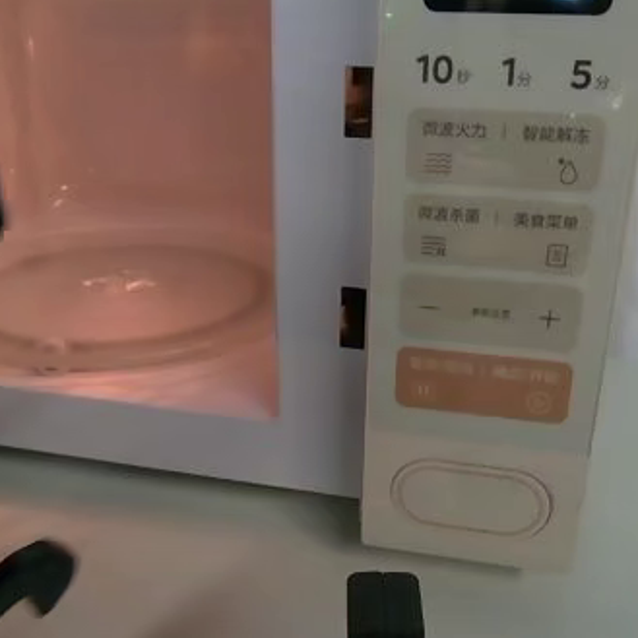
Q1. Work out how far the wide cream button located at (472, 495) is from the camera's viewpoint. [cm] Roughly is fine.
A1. 28cm

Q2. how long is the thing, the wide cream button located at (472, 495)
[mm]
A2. 58mm

